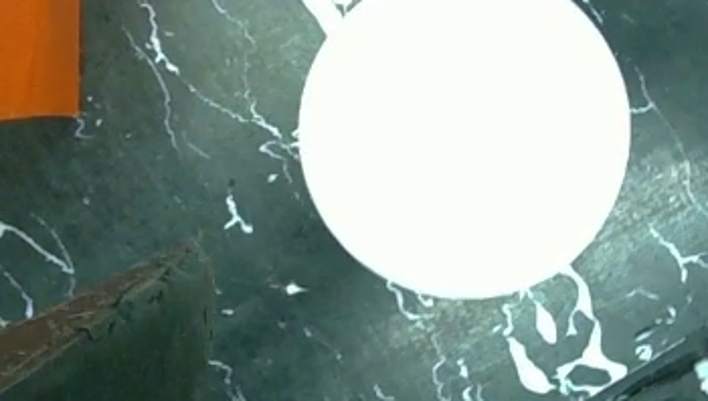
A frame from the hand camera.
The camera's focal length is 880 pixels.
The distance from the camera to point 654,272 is 34 cm.
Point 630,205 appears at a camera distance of 34 cm.
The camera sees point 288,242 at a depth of 34 cm.
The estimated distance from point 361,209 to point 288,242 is 12 cm.
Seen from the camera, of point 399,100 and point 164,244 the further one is point 164,244.
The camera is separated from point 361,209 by 23 cm.
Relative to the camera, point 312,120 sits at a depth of 23 cm.
